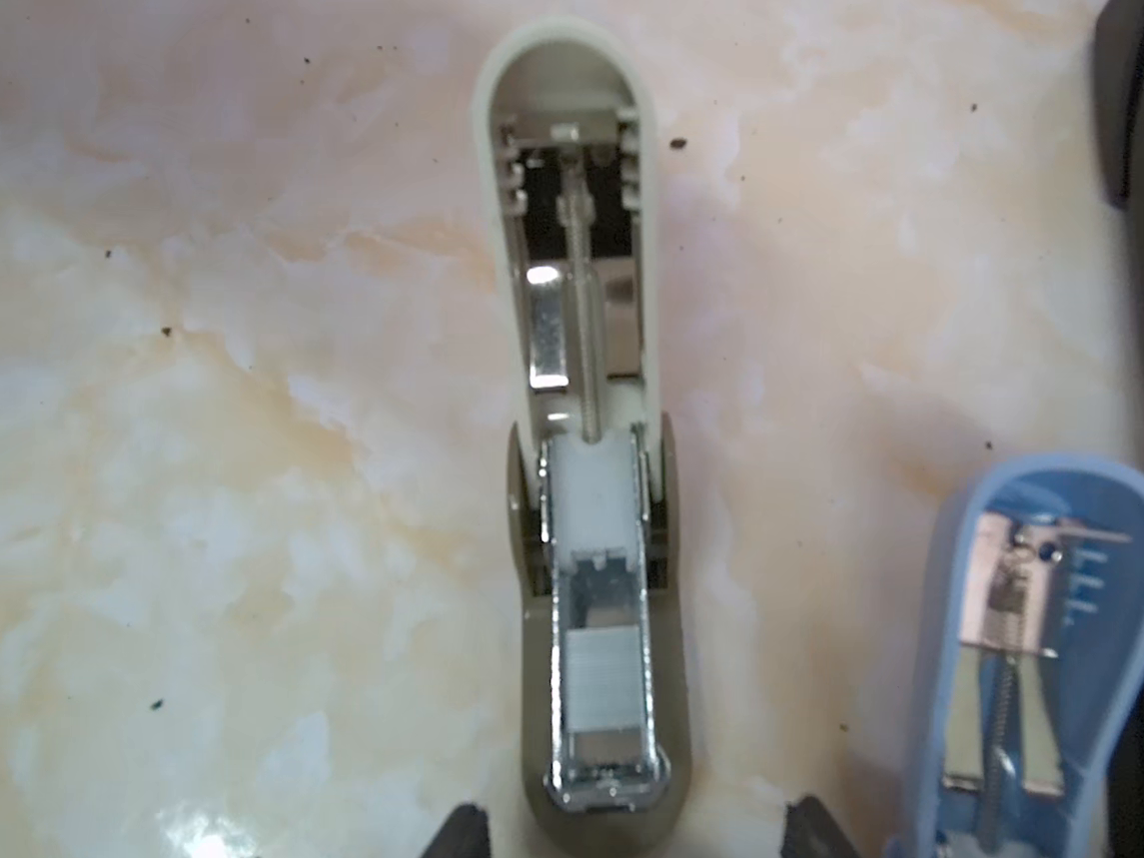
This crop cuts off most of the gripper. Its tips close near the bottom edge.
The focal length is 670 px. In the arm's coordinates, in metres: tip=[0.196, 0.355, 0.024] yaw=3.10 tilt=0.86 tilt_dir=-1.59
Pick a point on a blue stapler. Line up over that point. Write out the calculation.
Blue stapler: at (1055, 546)
Spot straight below the gripper: (627, 830)
Gap right in the picture ≈ 0.059 m
Gap up in the picture ≈ 0.033 m
Picture right, in the arm's axes = (cos(yaw), sin(yaw)) = (cos(3.10), sin(3.10)) = (-0.999, 0.042)
Picture up, in the arm's axes = (-sin(yaw), cos(yaw)) = (-0.042, -0.999)
Move = gap right * picture right + gap up * picture up = 0.059 * (-0.999, 0.042) + 0.033 * (-0.042, -0.999) = (-0.060, -0.030) m
Target = tip + move = (0.196, 0.355) + (-0.060, -0.030) = (0.136, 0.325) m
Length of the move = sqrt((-0.060)^2 + (-0.030)^2) = 0.067 m
Lined up before the move (within 0.02 m)? 0.067 >= 0.02, so no
